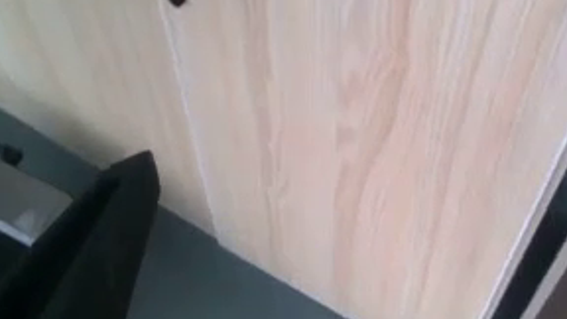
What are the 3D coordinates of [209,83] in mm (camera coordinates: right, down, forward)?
(-84, -86, 777)

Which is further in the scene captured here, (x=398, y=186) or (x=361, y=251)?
(x=361, y=251)

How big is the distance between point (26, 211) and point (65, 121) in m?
0.201

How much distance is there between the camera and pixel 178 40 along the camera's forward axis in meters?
0.755

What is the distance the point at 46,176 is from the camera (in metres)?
1.317

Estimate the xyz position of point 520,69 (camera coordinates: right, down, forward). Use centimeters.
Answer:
(18.5, -6.9, 49.7)

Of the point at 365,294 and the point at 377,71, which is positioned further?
the point at 365,294

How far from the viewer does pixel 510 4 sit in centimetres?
46.5

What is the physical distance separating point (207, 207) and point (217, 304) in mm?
201

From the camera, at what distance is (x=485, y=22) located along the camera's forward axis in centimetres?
48.8

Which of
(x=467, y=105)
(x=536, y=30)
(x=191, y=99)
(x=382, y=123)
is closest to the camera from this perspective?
(x=536, y=30)

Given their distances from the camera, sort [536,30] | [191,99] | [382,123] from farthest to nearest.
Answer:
[191,99], [382,123], [536,30]

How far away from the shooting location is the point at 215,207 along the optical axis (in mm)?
1010

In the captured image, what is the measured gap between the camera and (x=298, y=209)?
85.6 centimetres

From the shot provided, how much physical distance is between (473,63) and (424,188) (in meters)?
0.181

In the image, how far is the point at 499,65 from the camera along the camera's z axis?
0.508 metres

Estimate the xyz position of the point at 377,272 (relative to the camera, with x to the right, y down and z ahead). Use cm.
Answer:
(12.5, 15.2, 85.2)

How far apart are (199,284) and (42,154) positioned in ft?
1.547

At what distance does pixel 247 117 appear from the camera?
2.545 feet

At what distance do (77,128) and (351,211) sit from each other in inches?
21.81

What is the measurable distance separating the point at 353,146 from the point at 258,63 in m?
0.131

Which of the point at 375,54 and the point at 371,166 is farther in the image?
the point at 371,166

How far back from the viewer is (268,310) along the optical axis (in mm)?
1117
